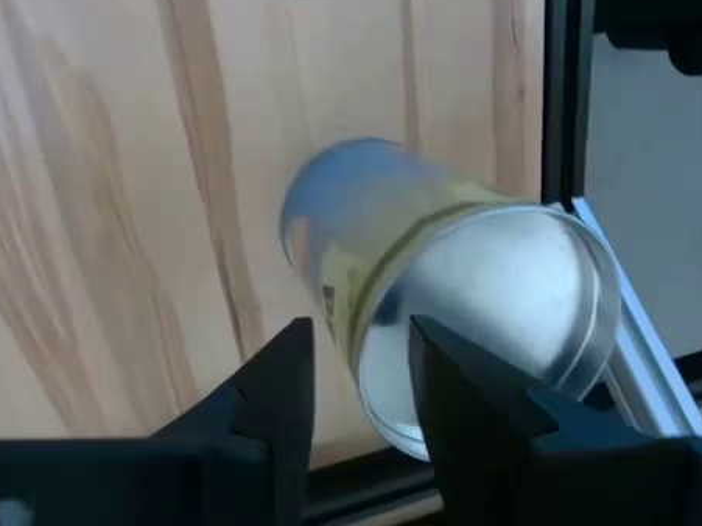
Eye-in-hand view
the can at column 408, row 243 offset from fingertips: 1.1 cm right, 1.9 cm up and 0.8 cm forward
